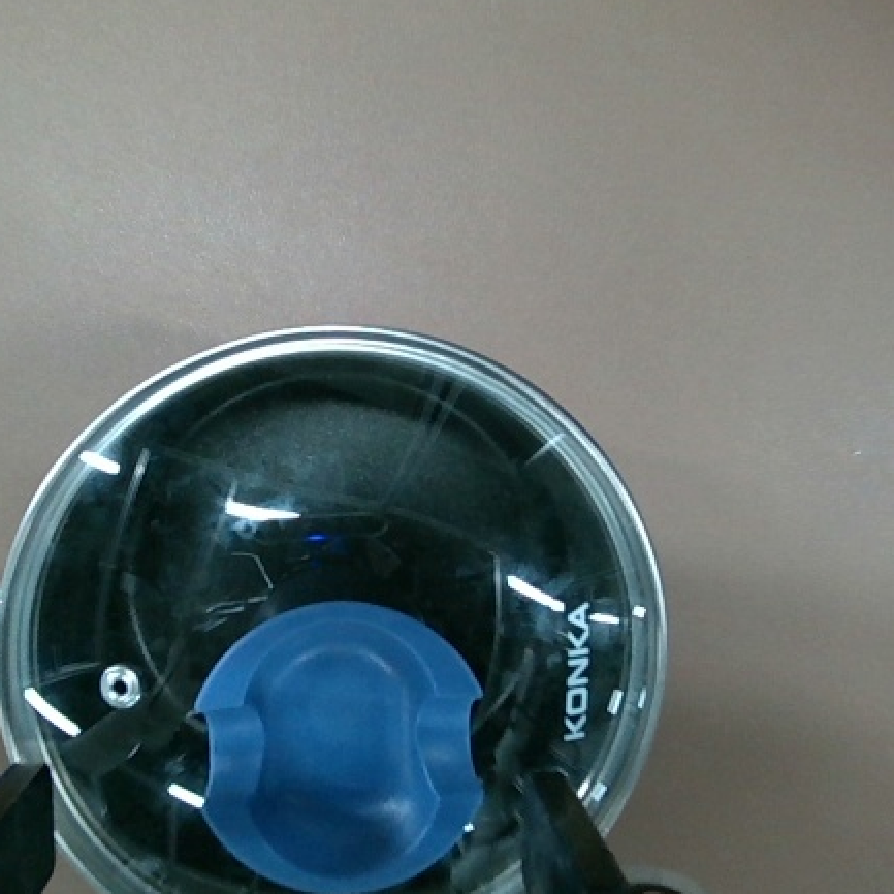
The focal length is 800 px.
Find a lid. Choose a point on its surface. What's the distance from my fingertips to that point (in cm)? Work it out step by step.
Where the fingertips would meet: at (290, 784), depth ≈ 16.4 cm
Lid: at (323, 519), depth ≈ 20.5 cm
Forward = object depth - fingertip depth = 20.5 - 16.4 = 4.1 cm
Right of the fingertips ≈ 0.6 cm
Down from the fingertips ≈ -5.3 cm
Straight-line distance = √(forward² + right² + down²) = √(4.1² + 0.6² + (-5.3)²) = 6.7 cm
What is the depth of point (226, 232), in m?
0.275
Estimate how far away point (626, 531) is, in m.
0.198
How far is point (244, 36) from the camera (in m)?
0.268
